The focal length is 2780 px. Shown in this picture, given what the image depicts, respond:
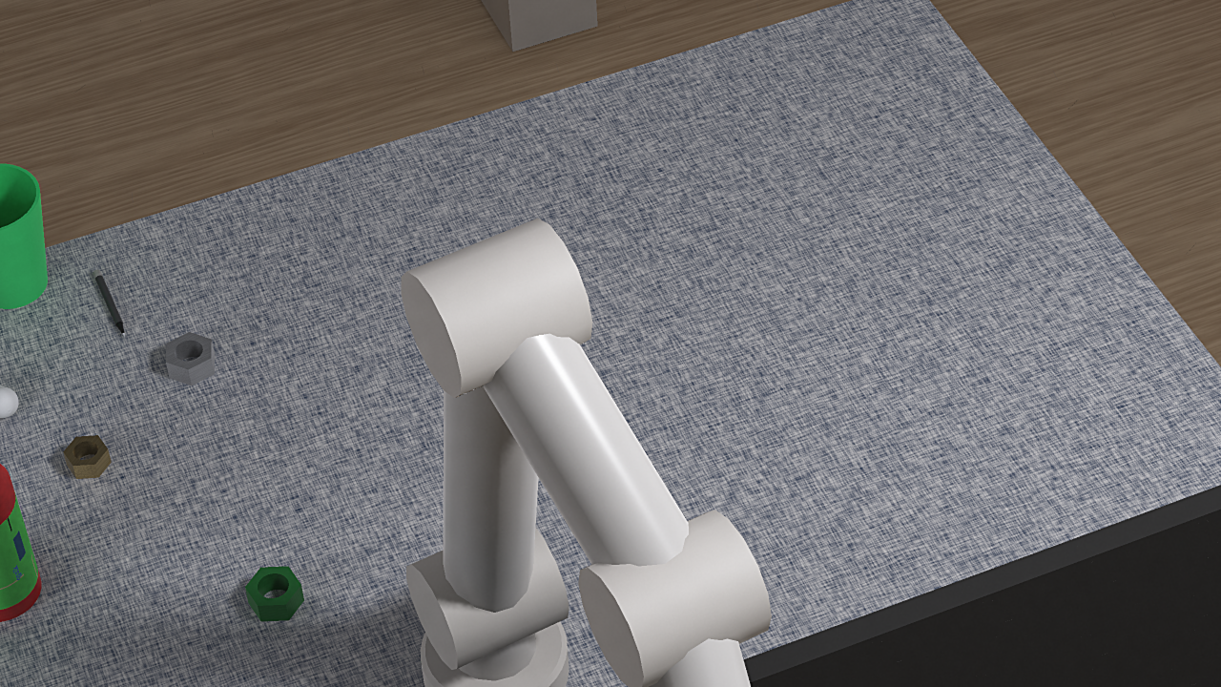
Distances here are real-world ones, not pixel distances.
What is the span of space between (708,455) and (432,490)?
0.228m

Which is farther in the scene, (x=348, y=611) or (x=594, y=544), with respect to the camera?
(x=348, y=611)

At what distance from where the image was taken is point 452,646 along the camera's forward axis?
6.631 feet

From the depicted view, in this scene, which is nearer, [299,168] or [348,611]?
[348,611]

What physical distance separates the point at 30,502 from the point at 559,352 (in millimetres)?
712

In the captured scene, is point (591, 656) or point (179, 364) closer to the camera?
point (591, 656)

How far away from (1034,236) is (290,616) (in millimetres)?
743

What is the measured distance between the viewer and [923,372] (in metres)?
2.332

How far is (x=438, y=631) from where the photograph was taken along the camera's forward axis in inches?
80.49

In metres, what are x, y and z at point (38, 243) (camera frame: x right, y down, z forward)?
(-0.493, -0.086, 2.393)

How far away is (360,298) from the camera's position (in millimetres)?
2418

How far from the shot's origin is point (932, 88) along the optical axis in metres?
2.577

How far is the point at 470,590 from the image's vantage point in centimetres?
199.6

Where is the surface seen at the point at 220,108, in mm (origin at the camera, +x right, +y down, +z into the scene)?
(-562, -339, 4005)

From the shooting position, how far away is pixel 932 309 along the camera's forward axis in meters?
2.382

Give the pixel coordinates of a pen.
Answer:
(109, 301)

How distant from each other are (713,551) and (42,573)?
2.341ft

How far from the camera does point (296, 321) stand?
240.2cm
